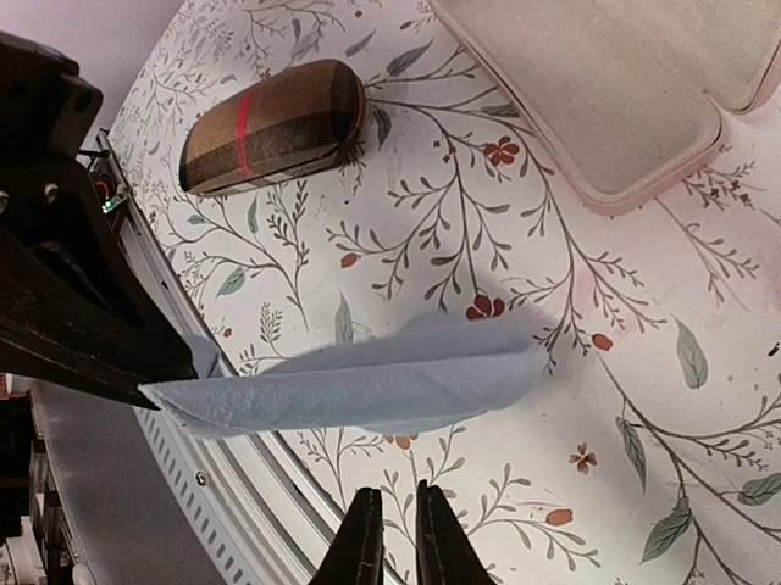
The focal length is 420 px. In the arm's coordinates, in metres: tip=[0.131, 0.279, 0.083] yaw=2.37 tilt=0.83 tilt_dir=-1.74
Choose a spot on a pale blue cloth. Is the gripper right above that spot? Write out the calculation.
Pale blue cloth: at (446, 371)
Spot straight below the gripper: (496, 451)
Offset right in the picture ~ 0.005 m (as if seen from straight overhead; perspective puts the point's pixel left of the landing spot)
Offset up in the picture ~ 0.034 m
Picture right, in the arm's axes = (cos(yaw), sin(yaw)) = (cos(2.37), sin(2.37)) = (-0.717, 0.697)
Picture up, in the arm's axes = (-sin(yaw), cos(yaw)) = (-0.697, -0.717)
Move = offset right * picture right + offset up * picture up = 0.005 * (-0.717, 0.697) + 0.034 * (-0.697, -0.717) = (-0.027, -0.021) m
Goal = tip + move = (0.131, 0.279) + (-0.027, -0.021) = (0.104, 0.258) m
Distance to move = sqrt((-0.027)**2 + (-0.021)**2) = 0.034 m
Lined up (within 0.02 m)? 0.034 >= 0.02, so no
